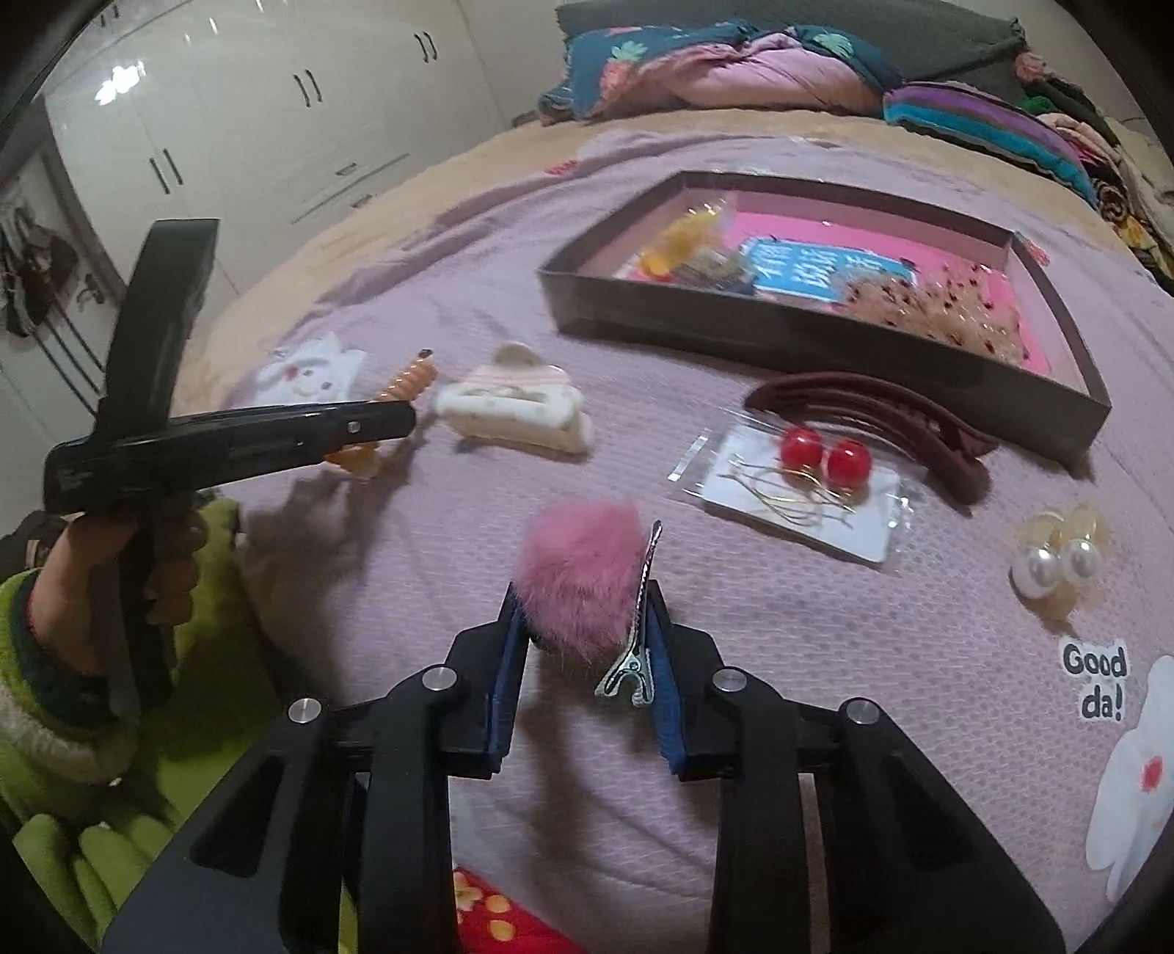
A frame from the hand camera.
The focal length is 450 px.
In reality, the fluffy pink pom-pom clip is 2.9 cm wide.
The fluffy pink pom-pom clip lies at roughly 9.8 cm from the camera.
